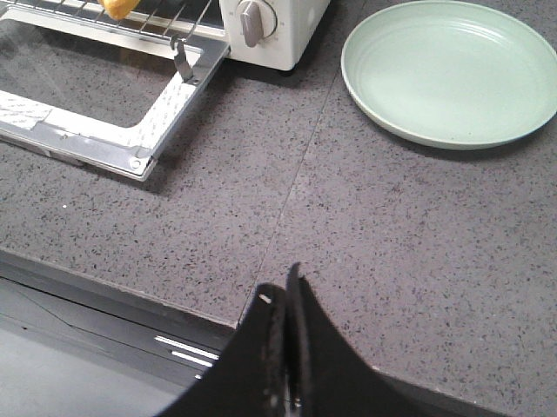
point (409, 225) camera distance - 0.335 m
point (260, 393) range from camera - 0.067 m
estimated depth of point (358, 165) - 0.370 m
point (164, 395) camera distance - 0.973 m
